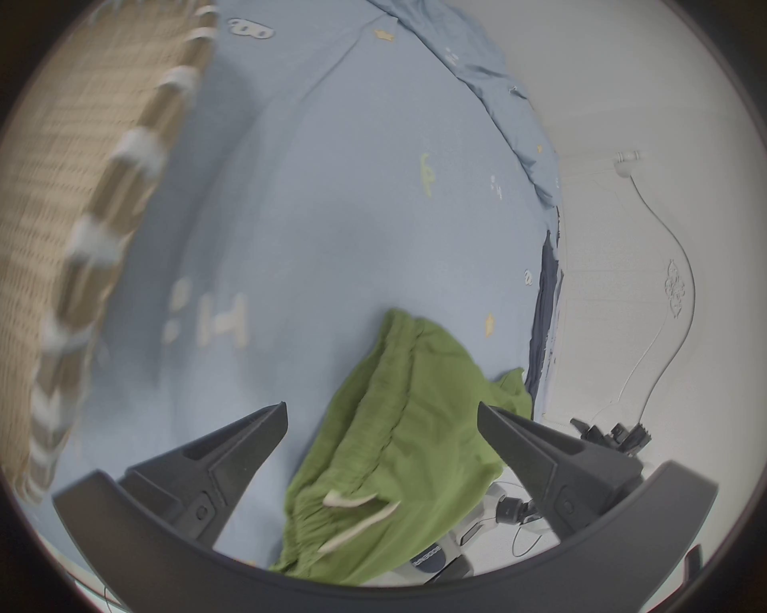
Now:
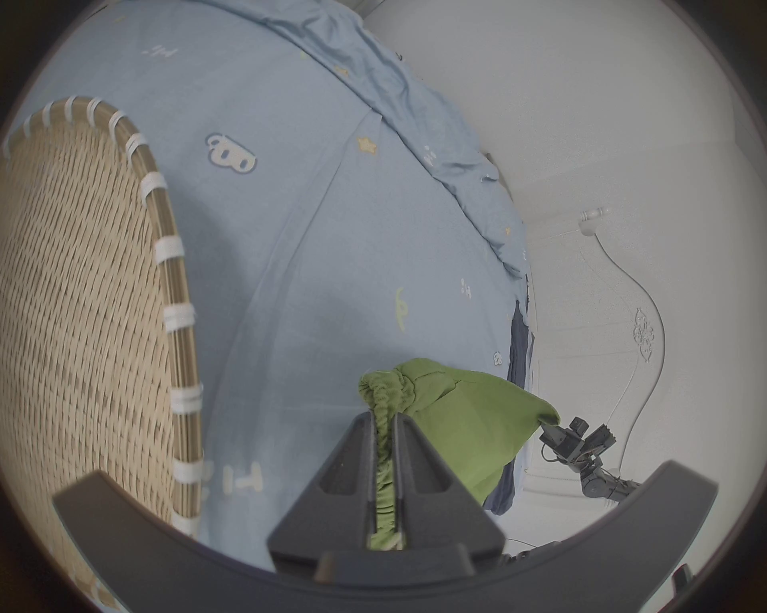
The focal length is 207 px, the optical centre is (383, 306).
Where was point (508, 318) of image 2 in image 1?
[539, 243]
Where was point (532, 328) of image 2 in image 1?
[562, 265]
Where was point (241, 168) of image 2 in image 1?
[259, 36]
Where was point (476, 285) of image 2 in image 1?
[507, 191]
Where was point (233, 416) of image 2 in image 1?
[223, 231]
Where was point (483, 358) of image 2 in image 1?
[515, 269]
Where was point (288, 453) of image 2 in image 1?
[287, 294]
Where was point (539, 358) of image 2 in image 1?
[567, 298]
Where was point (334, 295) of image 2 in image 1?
[352, 134]
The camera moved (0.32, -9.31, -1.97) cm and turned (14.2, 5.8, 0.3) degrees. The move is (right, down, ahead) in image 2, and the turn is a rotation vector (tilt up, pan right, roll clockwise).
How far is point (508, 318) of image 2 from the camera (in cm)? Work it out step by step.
Match in image 1: (539, 243)
Lens distortion: too large to triangulate
Depth by eye ≈ 61.5 cm
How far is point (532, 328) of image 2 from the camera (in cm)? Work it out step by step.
Match in image 1: (562, 265)
Lens distortion: too large to triangulate
Depth by eye ≈ 89.4 cm
